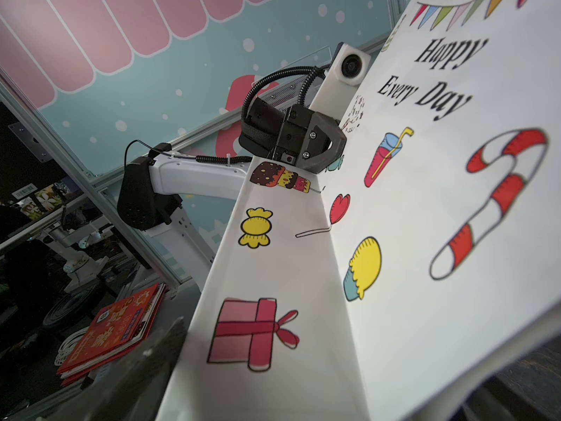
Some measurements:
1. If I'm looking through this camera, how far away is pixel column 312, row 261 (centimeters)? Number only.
13.8
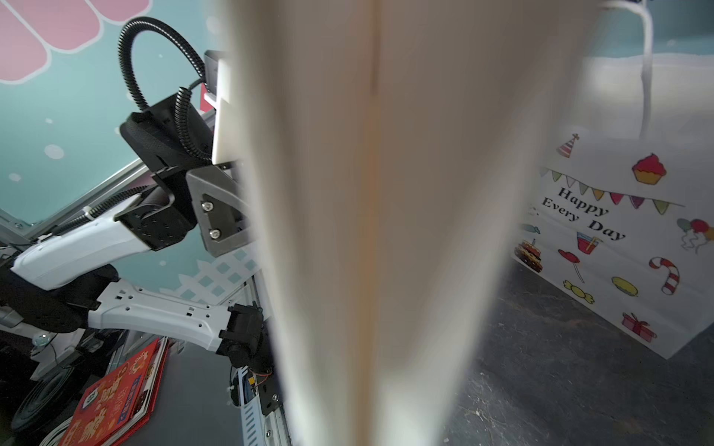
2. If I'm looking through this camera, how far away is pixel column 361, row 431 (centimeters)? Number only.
13.0
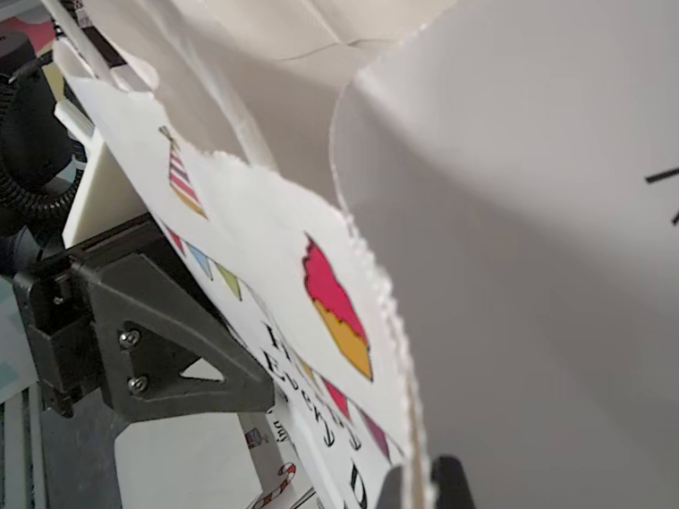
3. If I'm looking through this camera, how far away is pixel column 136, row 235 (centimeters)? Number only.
26.0
